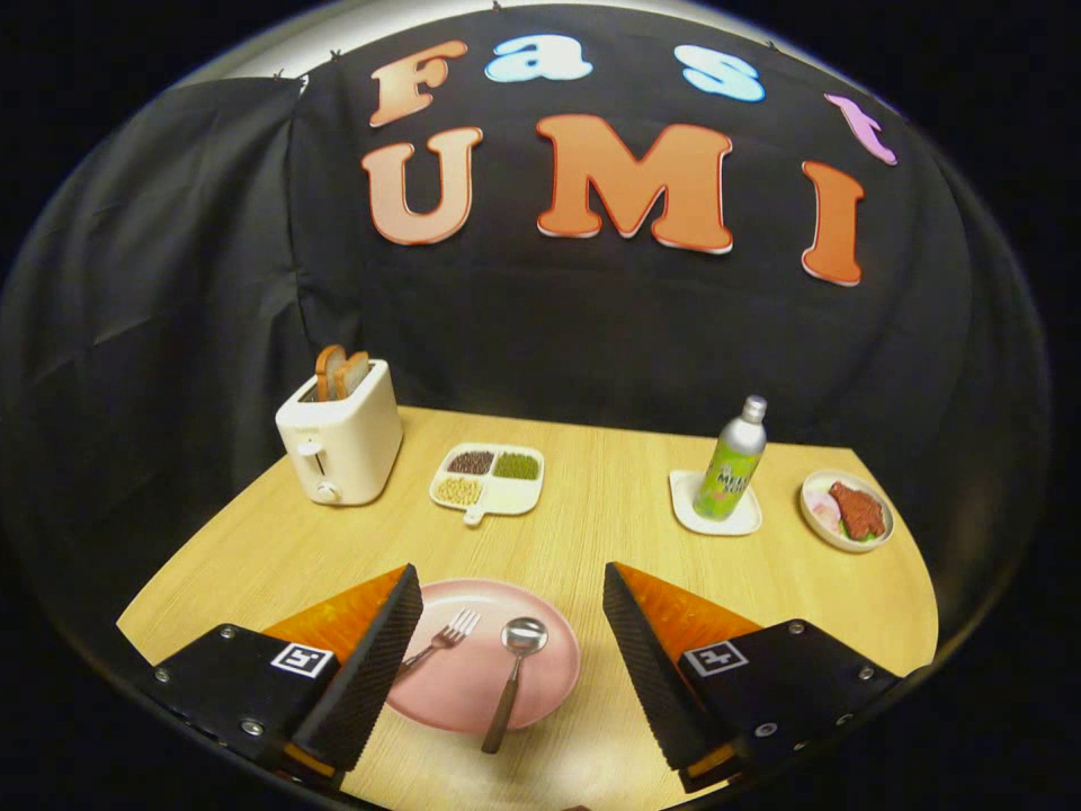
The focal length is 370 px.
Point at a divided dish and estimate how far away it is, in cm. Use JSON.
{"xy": [487, 477], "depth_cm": 54.5}
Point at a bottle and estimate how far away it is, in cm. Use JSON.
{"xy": [732, 461], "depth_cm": 38.8}
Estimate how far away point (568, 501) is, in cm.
51.2
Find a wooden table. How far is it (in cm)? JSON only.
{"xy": [597, 529], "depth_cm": 45.6}
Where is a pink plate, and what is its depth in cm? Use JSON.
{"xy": [462, 686], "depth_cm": 24.6}
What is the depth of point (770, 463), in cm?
55.4
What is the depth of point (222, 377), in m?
0.728
